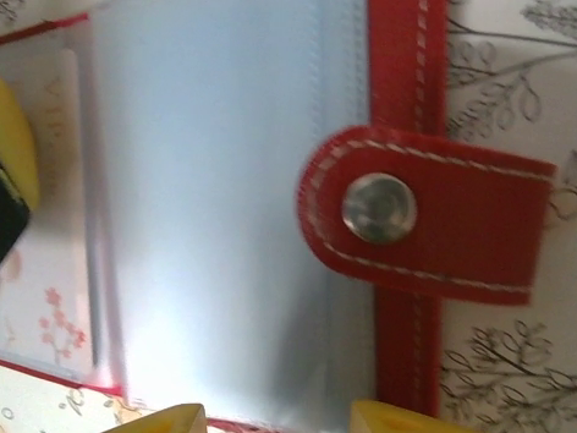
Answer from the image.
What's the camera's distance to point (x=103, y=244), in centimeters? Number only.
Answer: 12.5
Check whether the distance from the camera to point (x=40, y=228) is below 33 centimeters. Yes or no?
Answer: Yes.
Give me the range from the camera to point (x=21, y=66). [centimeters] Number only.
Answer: 13.9
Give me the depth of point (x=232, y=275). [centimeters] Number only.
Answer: 10.4
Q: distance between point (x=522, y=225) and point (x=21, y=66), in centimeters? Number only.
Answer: 13.9
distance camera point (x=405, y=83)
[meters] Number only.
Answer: 0.088
